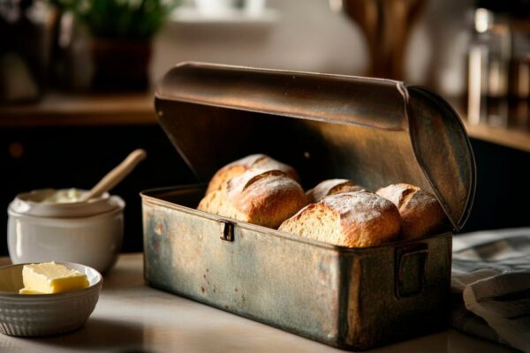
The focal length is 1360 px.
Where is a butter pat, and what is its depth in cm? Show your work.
Pixel: (51, 279)
Opposite edges: (22, 278), (87, 280)
Size in pixels = √((87 - 22)² + (280 - 278)²) = 65 px
Real size ≈ 6.5 cm
Distance = focal length · real size / size in pixels = 1360 · 6.5 / 65 = 136.0 cm
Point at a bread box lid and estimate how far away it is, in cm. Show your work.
Pixel: (320, 129)
Opposite edges: (155, 97), (473, 161)
Size in pixels = √((473 - 155)² + (161 - 97)²) = 324 px
Real size ≈ 35.5 cm
Distance = focal length · real size / size in pixels = 1360 · 35.5 / 324 = 149.0 cm
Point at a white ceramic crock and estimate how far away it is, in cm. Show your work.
Pixel: (65, 230)
Opposite edges: (8, 229), (123, 232)
Size in pixels = √((123 - 8)² + (232 - 229)²) = 115 px
Real size ≈ 13.1 cm
Distance = focal length · real size / size in pixels = 1360 · 13.1 / 115 = 154.9 cm
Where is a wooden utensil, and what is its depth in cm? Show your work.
Pixel: (116, 175)
Opposite edges: (81, 200), (145, 151)
Size in pixels = √((145 - 81)² + (200 - 151)²) = 81 px
Real size ≈ 9.4 cm
Distance = focal length · real size / size in pixels = 1360 · 9.4 / 81 = 157.8 cm
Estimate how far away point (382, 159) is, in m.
1.529
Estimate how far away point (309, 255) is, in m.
1.315
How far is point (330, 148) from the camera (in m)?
1.597
